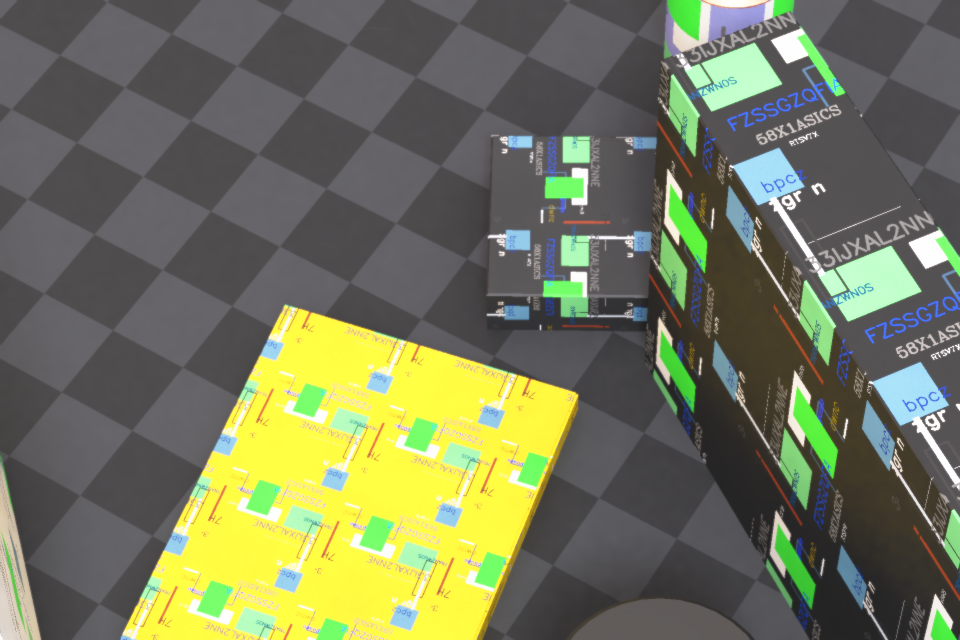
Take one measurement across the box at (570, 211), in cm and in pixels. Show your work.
Actual span ~ 8.9 cm
Opposite edges: (567, 330), (573, 137)
Span in the image = sqrt((573 - 567)**2 + (330 - 137)**2) = 193 px
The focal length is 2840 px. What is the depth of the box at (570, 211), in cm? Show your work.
Distance = focal length * actual span / span in the image = 2840 * 8.9 / 193 = 131.0 cm
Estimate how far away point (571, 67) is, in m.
1.308
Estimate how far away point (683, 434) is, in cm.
119.7
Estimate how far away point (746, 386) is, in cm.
109.6
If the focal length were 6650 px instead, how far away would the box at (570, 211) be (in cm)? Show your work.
Distance = focal length * actual span / span in the image = 6650 * 8.9 / 193 = 306.7 cm
